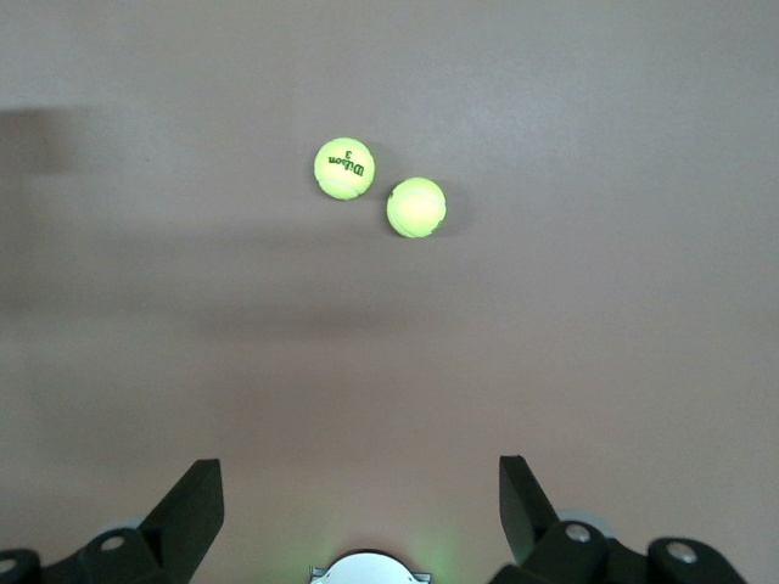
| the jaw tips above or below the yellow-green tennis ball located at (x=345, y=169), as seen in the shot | Below. |
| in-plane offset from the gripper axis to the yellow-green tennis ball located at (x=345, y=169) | Left by 4 cm / up by 15 cm. |
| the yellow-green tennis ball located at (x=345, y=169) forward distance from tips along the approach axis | 37 cm. |
